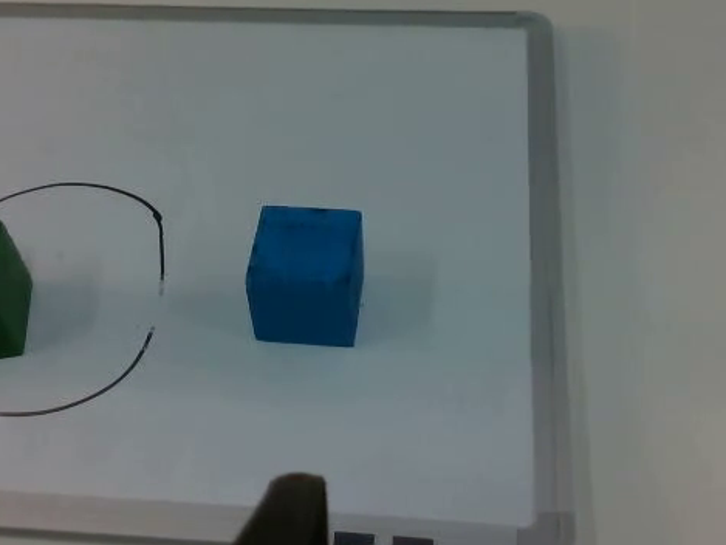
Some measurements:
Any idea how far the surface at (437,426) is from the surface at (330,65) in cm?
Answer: 28.2 centimeters
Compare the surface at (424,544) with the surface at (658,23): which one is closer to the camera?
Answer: the surface at (424,544)
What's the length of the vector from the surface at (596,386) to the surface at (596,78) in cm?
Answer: 23.8 centimeters
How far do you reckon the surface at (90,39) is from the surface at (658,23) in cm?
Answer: 38.5 centimeters
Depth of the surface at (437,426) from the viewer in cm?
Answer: 43.9 centimeters
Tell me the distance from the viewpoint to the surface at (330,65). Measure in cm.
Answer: 62.2 centimeters
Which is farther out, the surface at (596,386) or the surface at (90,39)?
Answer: the surface at (90,39)
